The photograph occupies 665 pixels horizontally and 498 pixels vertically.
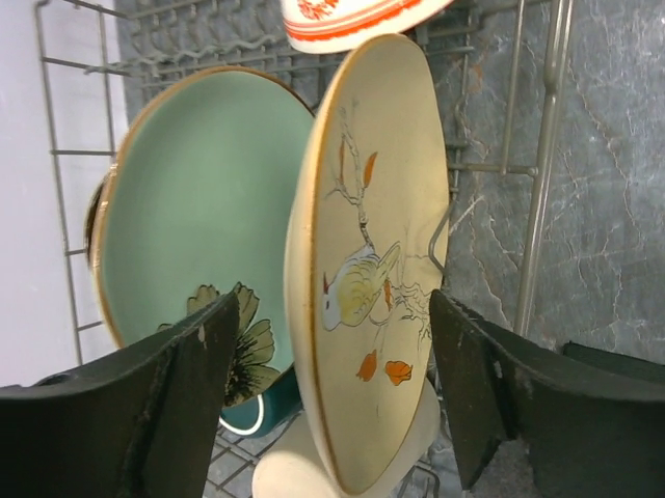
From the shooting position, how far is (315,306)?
0.373ft

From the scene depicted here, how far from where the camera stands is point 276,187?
0.27 meters

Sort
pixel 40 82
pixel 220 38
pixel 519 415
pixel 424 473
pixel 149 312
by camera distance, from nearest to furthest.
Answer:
pixel 519 415, pixel 149 312, pixel 424 473, pixel 220 38, pixel 40 82

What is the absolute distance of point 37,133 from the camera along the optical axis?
0.43m

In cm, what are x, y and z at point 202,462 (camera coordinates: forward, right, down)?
(11.0, -3.7, 5.8)

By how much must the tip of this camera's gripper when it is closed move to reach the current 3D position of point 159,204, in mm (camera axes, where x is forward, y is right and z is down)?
(46, -84, -41)

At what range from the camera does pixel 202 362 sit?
10.9 cm

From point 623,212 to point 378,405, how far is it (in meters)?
0.17

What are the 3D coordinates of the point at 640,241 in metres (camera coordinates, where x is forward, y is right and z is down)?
(0.225, 0.169, -0.005)

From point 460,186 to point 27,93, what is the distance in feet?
1.47

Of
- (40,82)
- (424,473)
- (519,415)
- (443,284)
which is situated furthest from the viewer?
(40,82)

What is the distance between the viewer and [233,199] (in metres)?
0.24

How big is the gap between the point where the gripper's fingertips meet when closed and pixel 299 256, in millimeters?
40

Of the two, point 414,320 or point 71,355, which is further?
point 71,355

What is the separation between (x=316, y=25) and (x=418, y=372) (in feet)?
0.68

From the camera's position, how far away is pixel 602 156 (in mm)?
228

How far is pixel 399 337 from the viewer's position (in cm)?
25.3

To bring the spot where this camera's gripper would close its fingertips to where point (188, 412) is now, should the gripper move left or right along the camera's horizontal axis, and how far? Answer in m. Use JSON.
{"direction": "left", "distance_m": 0.035}

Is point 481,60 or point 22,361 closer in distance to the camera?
point 481,60

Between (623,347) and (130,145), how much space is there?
0.28 m

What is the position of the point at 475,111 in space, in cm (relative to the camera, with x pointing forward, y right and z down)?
(26.2, 8.8, -9.0)

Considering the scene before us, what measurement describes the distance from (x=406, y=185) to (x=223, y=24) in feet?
0.84

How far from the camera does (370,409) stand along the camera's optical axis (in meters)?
0.20

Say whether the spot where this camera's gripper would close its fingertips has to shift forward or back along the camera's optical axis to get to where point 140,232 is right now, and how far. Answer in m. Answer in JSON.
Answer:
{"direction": "forward", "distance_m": 0.039}

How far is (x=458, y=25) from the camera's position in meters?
0.26

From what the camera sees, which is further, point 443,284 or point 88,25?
point 88,25
